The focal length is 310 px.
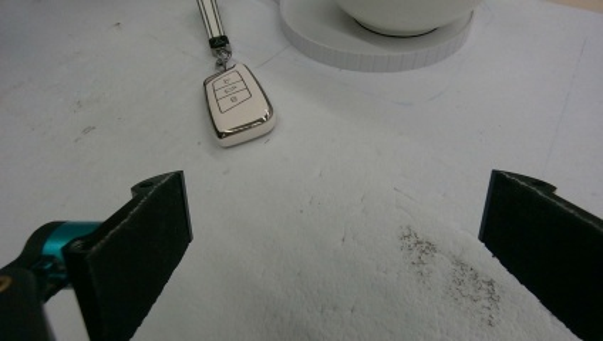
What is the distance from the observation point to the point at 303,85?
228mm

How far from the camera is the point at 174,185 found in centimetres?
8.8

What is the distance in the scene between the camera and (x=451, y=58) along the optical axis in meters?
0.239

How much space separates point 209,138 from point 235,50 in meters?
0.099

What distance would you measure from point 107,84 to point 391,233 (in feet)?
0.781

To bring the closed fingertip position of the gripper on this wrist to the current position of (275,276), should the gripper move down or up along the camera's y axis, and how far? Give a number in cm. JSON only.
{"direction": "down", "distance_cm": 4.4}

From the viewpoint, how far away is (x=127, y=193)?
0.587 ft

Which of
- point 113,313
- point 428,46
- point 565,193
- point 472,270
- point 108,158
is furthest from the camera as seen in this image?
point 428,46

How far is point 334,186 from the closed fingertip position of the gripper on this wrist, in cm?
6.3

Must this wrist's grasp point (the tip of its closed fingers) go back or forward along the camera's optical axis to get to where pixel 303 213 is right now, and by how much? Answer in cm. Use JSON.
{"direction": "forward", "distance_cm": 5.3}

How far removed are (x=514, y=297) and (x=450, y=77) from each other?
0.155 metres

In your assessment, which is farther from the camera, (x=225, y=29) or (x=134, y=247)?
(x=225, y=29)

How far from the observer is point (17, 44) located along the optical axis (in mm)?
285

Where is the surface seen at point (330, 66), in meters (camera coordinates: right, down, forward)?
(0.023, -0.081, 0.241)

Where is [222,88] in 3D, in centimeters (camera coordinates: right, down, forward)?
(-5.3, -5.5, 20.8)

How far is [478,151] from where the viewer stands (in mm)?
185

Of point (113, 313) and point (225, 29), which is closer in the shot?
point (113, 313)

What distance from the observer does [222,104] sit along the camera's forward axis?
0.198 m

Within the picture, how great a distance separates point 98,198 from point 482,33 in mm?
311

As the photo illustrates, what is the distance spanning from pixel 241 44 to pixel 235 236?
178mm

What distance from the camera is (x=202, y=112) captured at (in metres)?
0.216

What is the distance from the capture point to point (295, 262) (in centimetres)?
15.0

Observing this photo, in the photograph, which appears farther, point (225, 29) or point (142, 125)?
point (225, 29)

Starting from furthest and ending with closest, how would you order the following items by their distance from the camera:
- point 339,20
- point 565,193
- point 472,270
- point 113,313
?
point 339,20 → point 565,193 → point 472,270 → point 113,313

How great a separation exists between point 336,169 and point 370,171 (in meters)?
0.020

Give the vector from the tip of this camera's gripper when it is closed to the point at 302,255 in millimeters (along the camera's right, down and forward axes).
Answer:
(-8, 35, 40)

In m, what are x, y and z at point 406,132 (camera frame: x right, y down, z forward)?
(0.067, -0.024, 0.196)
